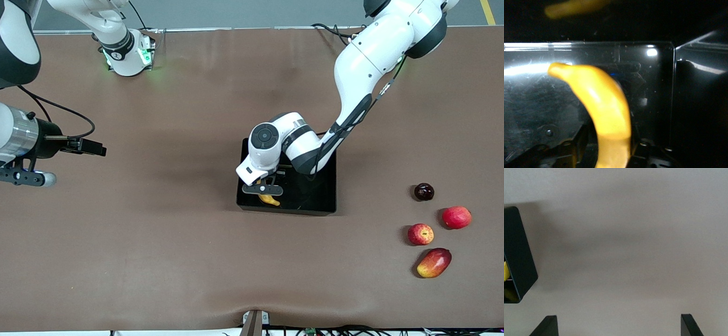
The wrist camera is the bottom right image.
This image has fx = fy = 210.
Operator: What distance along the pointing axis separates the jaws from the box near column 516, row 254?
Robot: About 35.2 cm.
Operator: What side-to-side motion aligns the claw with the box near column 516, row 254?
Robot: Best guess: 27.5 cm to the left.
